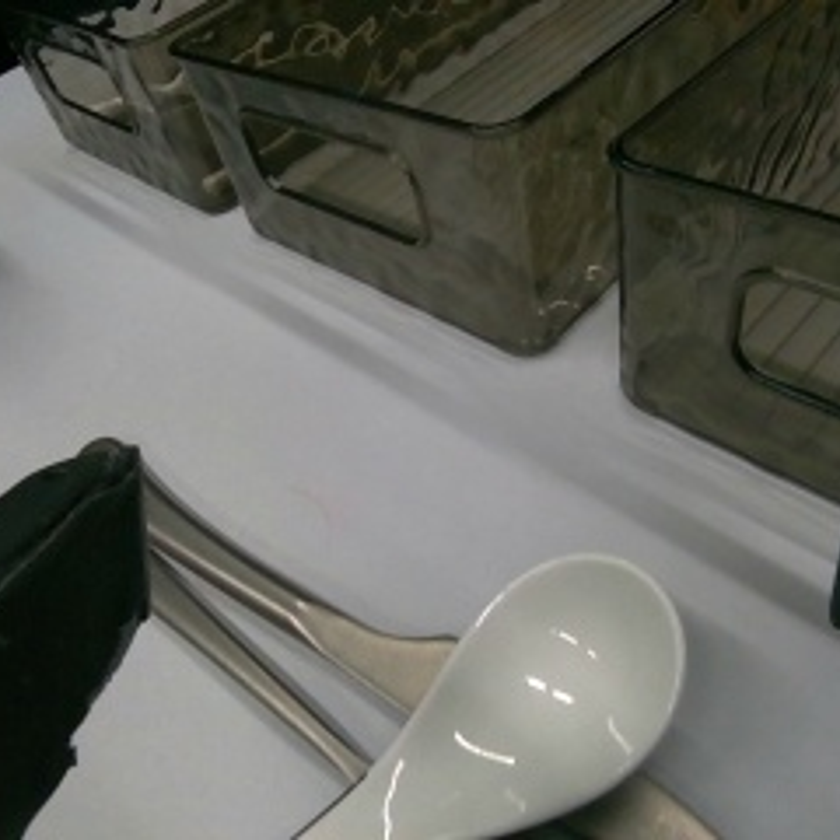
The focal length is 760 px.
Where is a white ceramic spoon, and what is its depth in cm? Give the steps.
Position in the image: (540, 719)
Opposite edges: (438, 678), (588, 799)
Size in pixels = √((588 − 438)² + (799 − 678)²) = 193 px
Actual size ≈ 3.6 cm
Depth = focal length × actual size / size in pixels = 760 × 3.6 / 193 = 14.2 cm
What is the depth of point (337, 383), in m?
0.243
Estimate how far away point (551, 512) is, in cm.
19.4
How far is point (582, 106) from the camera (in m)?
0.190
